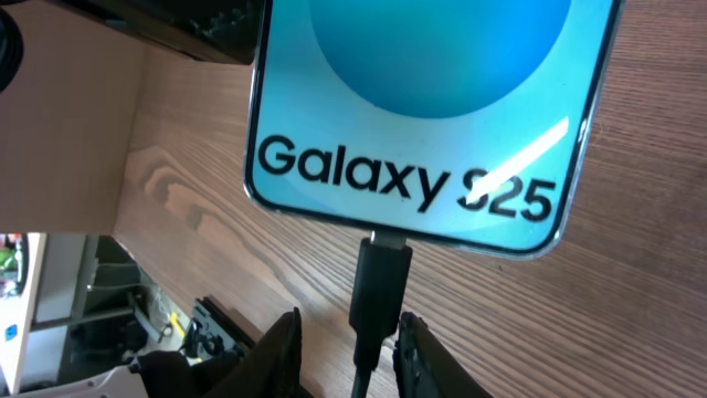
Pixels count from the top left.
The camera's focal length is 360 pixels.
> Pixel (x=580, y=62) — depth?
6.6 cm
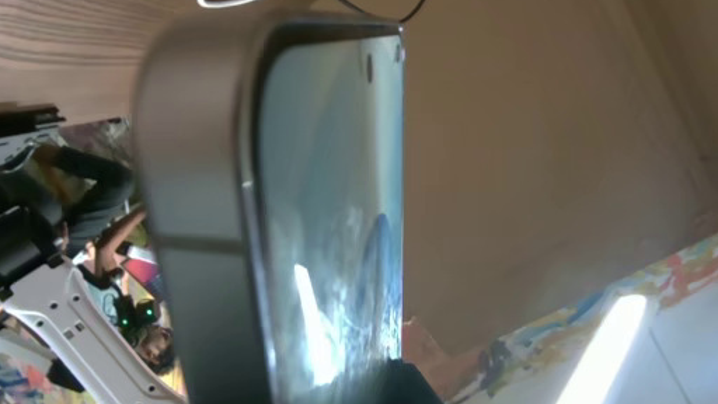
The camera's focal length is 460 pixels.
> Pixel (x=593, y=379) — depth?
231.2 cm
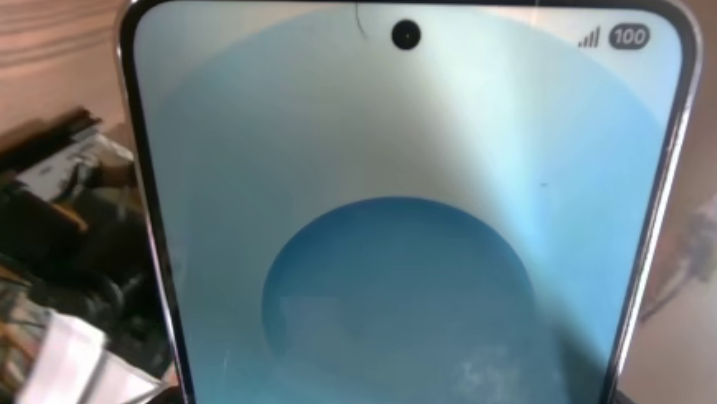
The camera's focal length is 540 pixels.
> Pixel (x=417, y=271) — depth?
7.5 cm
